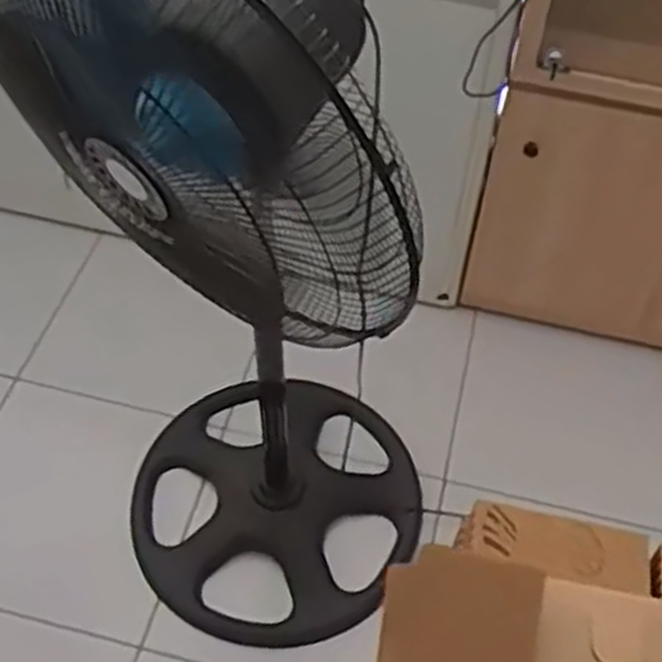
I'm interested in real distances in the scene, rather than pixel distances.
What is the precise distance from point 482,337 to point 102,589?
0.843 metres

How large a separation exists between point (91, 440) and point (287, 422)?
0.349 m

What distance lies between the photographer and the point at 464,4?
53.67 inches

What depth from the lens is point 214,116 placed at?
79.9 cm

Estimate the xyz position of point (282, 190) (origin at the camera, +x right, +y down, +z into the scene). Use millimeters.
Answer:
(-47, -134, 886)

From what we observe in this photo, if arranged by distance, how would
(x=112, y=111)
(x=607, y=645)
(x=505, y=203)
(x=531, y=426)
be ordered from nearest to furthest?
(x=607, y=645) < (x=112, y=111) < (x=505, y=203) < (x=531, y=426)

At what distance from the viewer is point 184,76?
0.756m

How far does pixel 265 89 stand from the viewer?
0.785 meters

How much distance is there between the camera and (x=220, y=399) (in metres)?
1.713

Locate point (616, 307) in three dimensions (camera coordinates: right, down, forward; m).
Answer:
(0.537, -0.044, 1.749)

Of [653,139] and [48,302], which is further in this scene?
[48,302]

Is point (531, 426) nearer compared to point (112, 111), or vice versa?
point (112, 111)

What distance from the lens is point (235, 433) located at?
5.535 feet

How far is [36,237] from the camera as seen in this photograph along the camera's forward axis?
1978 mm

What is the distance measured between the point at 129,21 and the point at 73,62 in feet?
0.220

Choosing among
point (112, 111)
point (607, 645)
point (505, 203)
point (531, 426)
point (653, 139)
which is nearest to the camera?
point (607, 645)

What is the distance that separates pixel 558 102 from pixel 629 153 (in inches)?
5.99

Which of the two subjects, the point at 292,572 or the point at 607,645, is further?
the point at 292,572

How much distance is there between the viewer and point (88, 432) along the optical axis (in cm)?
169.4

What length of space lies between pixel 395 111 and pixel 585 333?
2.037 feet

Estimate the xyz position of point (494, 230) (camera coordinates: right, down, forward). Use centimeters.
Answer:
(29.7, -18.2, 168.4)

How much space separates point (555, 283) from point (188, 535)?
0.801 meters

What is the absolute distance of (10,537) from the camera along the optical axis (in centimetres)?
158.0
